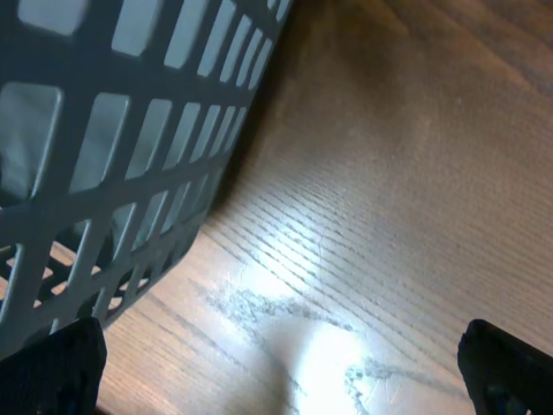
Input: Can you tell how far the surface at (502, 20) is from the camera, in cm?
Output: 20cm
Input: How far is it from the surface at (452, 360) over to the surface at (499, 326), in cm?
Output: 4cm
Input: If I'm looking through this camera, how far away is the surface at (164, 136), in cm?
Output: 12cm
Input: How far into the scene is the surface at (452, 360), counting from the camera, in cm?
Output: 24cm
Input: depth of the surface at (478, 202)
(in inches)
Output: 9in
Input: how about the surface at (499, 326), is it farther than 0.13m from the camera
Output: Yes
